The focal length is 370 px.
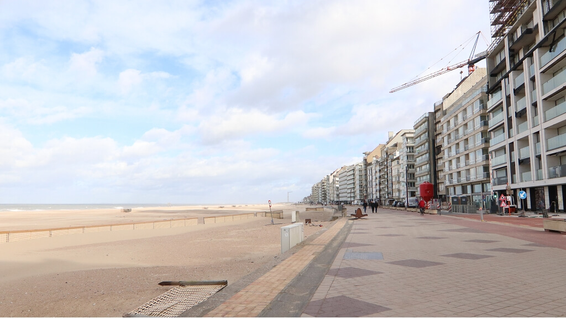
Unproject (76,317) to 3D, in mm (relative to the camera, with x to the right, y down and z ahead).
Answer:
(-3273, 2499, 5797)

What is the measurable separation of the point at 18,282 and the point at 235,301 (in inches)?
278

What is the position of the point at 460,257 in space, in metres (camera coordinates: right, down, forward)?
(4.32, 2.40, 8.91)

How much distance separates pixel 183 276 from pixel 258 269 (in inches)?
89.1

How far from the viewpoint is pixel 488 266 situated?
7691mm

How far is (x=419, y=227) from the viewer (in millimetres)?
20328

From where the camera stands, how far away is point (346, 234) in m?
15.6

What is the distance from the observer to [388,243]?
12.3m

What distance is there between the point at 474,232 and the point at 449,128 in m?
59.4

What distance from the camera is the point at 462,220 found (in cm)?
2620

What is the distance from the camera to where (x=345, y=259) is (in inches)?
345

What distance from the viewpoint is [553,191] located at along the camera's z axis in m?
35.9

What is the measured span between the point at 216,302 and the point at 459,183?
67625mm

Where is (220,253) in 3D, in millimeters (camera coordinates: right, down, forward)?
(-2218, 3322, 12961)

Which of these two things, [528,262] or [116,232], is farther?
[116,232]

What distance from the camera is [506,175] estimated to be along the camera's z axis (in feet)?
153

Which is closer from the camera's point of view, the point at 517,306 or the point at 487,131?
the point at 517,306

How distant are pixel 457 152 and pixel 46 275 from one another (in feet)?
222

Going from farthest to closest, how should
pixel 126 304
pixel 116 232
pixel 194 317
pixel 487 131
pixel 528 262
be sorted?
pixel 487 131 > pixel 116 232 > pixel 528 262 > pixel 126 304 > pixel 194 317

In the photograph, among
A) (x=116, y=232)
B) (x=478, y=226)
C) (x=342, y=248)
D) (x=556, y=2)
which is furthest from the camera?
(x=556, y=2)

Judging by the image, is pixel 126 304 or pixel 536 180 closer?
pixel 126 304

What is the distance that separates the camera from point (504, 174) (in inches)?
1863

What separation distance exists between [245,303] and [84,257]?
10.6m
